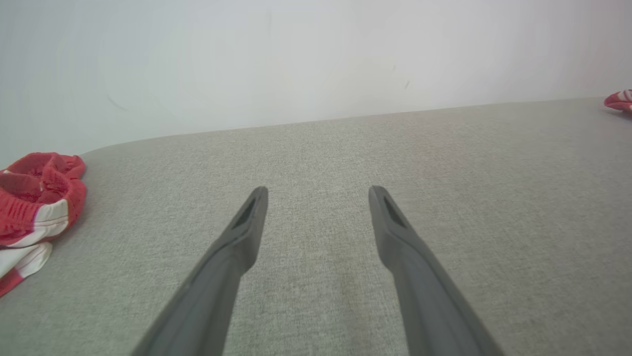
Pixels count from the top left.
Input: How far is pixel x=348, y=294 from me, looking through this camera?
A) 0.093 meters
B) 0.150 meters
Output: B
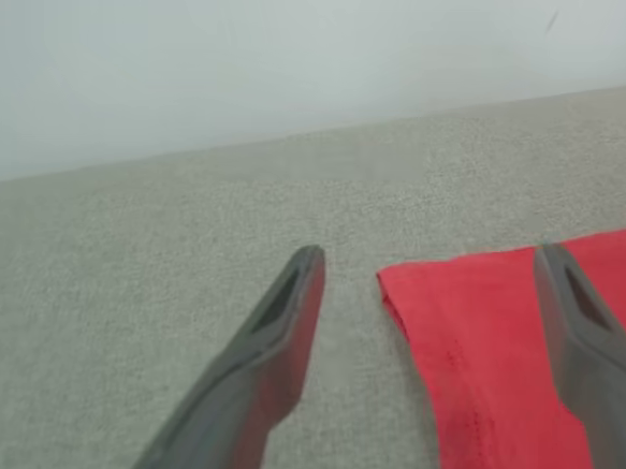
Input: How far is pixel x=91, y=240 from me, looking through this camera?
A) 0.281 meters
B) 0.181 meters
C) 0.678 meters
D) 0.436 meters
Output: A
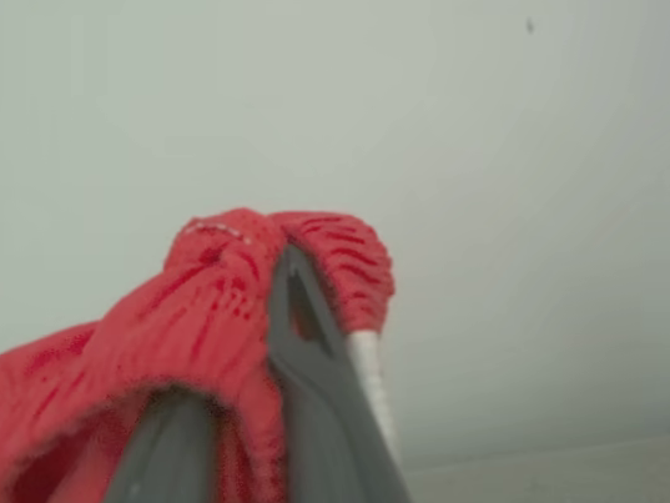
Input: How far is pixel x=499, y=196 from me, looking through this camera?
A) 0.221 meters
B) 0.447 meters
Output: B
